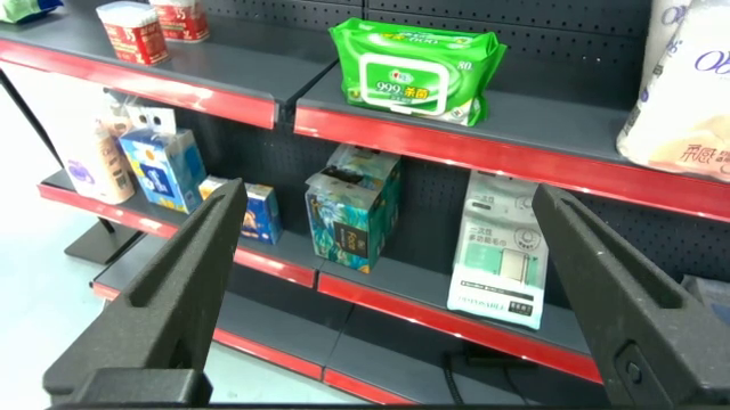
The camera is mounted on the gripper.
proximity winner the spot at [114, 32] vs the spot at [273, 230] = the spot at [114, 32]
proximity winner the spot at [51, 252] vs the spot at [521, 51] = the spot at [521, 51]
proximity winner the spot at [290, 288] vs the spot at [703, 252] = the spot at [703, 252]
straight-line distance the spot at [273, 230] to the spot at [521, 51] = 59 cm
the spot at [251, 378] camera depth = 106 cm
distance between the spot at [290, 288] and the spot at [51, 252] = 96 cm
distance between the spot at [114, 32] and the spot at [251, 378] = 90 cm
